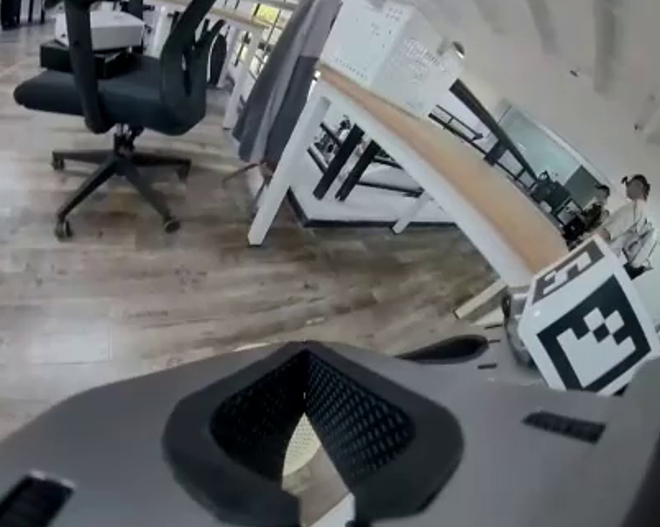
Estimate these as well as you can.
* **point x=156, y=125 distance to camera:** 53 cm
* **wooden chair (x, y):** Not in this picture
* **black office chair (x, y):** x=132, y=79
